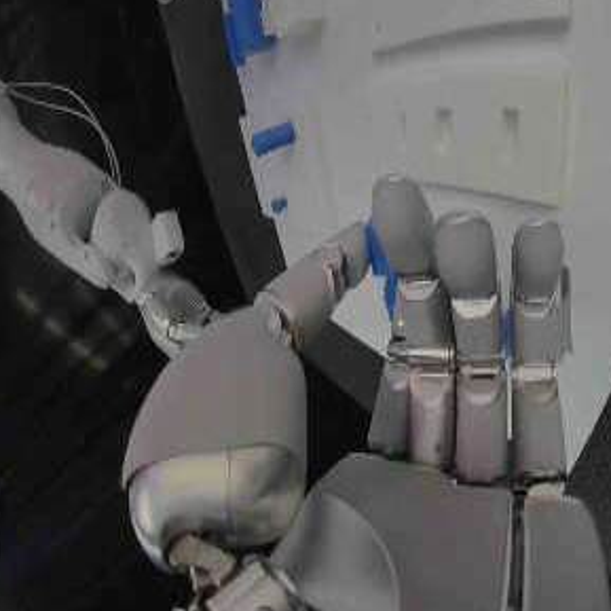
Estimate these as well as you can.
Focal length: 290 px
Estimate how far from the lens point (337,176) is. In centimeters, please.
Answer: 22.5cm.
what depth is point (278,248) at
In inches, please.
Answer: 16.4in.
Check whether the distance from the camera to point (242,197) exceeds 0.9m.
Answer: No.
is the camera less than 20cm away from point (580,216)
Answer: Yes.
